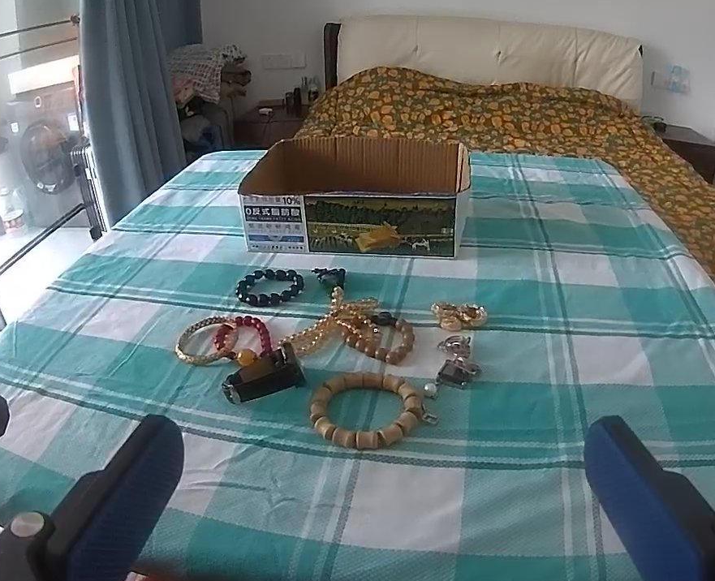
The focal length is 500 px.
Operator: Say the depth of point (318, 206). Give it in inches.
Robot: 23.5 in
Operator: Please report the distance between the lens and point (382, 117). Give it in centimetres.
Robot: 219.3 cm
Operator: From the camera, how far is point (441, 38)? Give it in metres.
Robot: 2.275 m
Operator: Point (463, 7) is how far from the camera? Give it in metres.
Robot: 2.299 m
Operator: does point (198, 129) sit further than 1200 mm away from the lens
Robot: yes
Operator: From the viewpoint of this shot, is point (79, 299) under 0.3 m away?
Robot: no
